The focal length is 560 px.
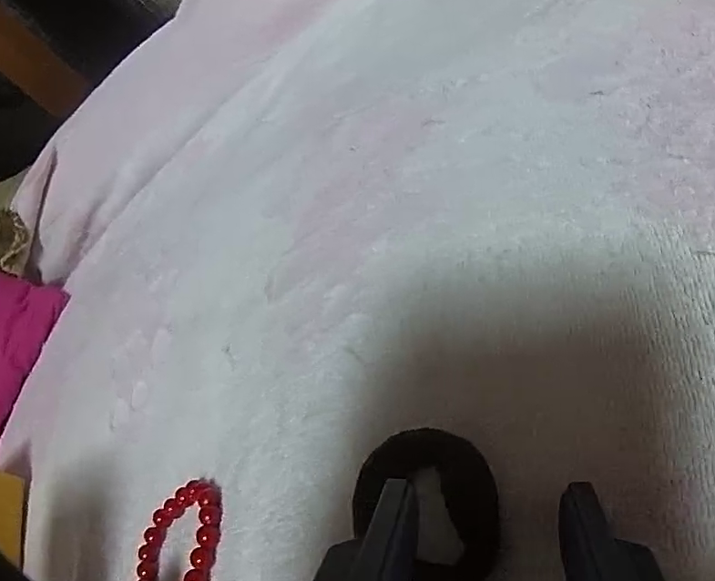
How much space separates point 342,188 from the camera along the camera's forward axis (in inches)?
9.92

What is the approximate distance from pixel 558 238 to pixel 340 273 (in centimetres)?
9.1

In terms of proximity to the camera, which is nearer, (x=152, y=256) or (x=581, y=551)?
(x=581, y=551)

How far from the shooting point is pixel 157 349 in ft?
0.99

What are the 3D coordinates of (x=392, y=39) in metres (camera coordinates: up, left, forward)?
(0.152, -0.015, 0.315)

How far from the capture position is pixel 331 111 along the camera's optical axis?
304 millimetres

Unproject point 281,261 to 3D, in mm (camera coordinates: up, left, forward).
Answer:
(13, 35, 256)

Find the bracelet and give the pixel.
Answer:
(182,551)

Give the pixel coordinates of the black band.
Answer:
(428, 528)

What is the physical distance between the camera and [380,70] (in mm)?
298

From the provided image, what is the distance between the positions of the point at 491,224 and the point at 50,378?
412 mm

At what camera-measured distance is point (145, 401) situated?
0.29m

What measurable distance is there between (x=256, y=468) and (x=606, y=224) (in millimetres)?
150

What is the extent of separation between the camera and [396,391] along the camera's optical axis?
17.2 cm

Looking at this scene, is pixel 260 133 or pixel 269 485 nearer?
pixel 269 485

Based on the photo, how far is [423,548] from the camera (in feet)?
0.44

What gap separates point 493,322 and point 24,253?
643 mm

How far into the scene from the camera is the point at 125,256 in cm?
43.5

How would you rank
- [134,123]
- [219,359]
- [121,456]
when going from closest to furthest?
[219,359]
[121,456]
[134,123]
